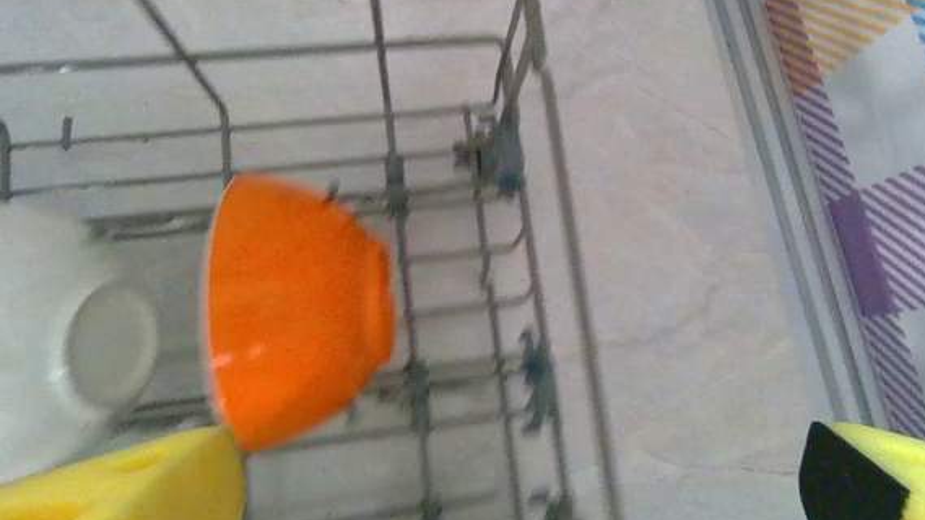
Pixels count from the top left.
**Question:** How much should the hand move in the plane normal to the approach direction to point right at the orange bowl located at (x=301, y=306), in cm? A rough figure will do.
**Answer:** The sideways and vertical offset from the gripper's axis to the orange bowl located at (x=301, y=306) is 8 centimetres left and 6 centimetres down.

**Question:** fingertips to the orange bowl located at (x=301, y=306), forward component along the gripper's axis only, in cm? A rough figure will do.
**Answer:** I'd say 13 centimetres.

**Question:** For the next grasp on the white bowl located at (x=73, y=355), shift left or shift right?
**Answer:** For the white bowl located at (x=73, y=355), it's left.

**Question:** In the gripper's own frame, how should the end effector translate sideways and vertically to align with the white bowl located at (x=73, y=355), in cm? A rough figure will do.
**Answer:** The in-plane displacement from the gripper axis to the white bowl located at (x=73, y=355) amounts to 16 centimetres left and 7 centimetres down.

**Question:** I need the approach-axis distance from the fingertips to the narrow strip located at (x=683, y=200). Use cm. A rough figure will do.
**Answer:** The narrow strip located at (x=683, y=200) is 31 centimetres ahead.

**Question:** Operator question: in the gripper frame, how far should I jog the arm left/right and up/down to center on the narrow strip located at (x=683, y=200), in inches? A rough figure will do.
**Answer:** The alignment correction needed for the narrow strip located at (x=683, y=200) in the gripper frame is 4 inches right and 4 inches down.

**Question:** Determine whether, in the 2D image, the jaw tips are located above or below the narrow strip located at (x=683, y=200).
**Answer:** In the 2D image, the jaw tips are below the narrow strip located at (x=683, y=200).

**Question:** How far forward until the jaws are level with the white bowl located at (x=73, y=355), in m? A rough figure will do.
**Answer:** Estimated 0.12 metres.

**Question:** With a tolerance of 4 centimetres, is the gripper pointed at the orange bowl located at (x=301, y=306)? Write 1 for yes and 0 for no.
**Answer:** 0

